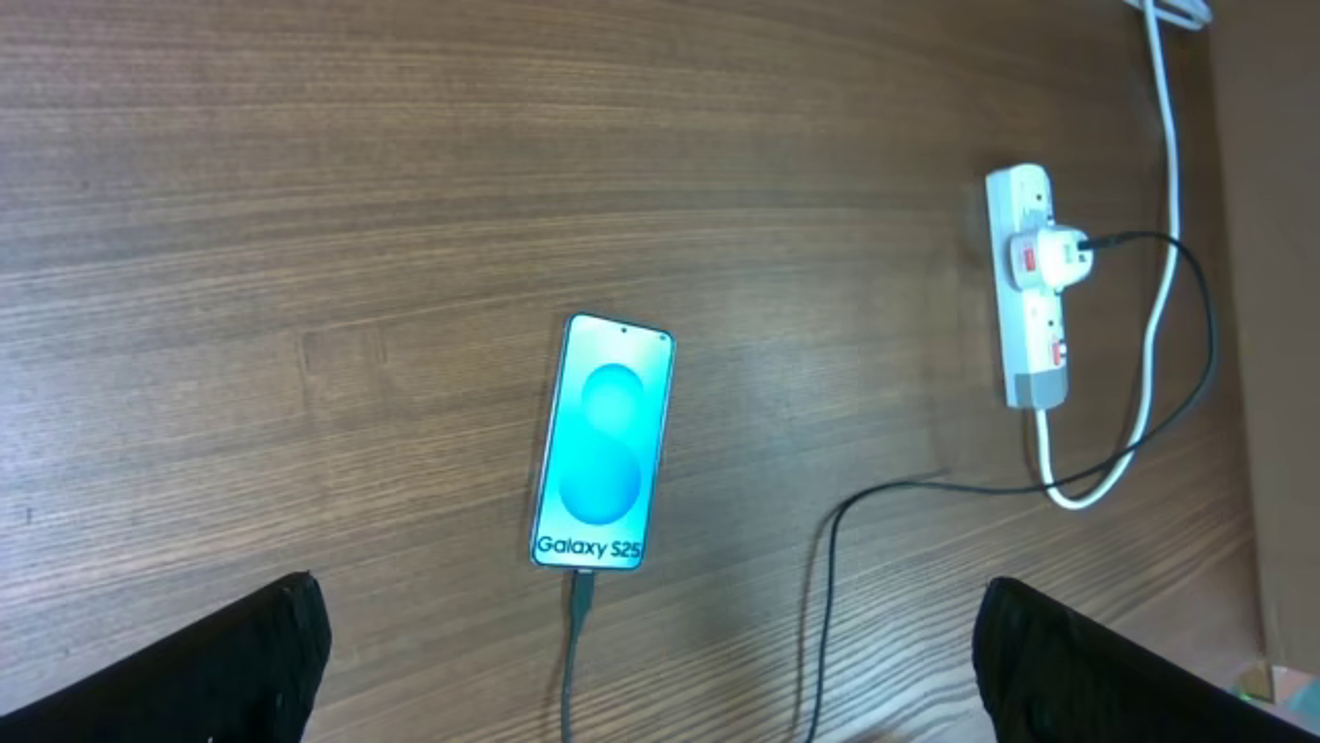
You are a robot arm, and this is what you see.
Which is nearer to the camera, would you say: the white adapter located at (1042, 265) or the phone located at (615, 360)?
the phone

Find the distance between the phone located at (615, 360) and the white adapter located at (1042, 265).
roughly 356 mm

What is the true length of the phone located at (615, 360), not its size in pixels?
roughly 143 mm

